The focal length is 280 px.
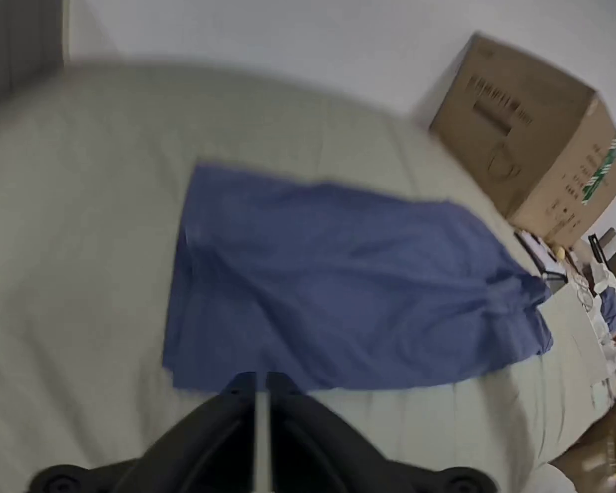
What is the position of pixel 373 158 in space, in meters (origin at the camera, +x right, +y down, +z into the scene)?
(0.153, -0.197, 0.616)

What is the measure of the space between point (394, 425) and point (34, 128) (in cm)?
75.1

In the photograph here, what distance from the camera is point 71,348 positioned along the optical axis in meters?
0.17

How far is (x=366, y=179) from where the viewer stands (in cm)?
52.7

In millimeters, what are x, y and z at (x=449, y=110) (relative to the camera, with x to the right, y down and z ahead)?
(602, -555, 1006)

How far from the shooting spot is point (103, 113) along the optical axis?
431mm

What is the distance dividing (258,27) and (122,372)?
1036 millimetres

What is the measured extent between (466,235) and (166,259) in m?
0.51

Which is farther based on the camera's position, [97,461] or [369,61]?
[369,61]

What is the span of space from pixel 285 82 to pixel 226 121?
1.620 ft

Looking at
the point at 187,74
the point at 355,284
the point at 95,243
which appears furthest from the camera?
the point at 187,74

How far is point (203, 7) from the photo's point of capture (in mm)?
679

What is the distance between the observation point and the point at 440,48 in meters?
0.87

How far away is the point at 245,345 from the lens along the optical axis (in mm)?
235

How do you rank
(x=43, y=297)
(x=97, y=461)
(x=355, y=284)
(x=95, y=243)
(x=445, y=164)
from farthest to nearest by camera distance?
1. (x=445, y=164)
2. (x=355, y=284)
3. (x=95, y=243)
4. (x=43, y=297)
5. (x=97, y=461)

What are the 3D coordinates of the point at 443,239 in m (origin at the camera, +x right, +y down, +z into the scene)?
(0.243, -0.014, 0.475)

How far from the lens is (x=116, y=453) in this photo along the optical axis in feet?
0.44

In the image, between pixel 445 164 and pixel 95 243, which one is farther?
pixel 445 164

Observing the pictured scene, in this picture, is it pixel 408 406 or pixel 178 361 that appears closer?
pixel 178 361

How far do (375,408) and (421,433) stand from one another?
0.07 meters

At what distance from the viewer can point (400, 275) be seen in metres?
0.37

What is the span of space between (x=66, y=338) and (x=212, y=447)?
0.715 ft

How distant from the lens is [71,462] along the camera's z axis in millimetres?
114
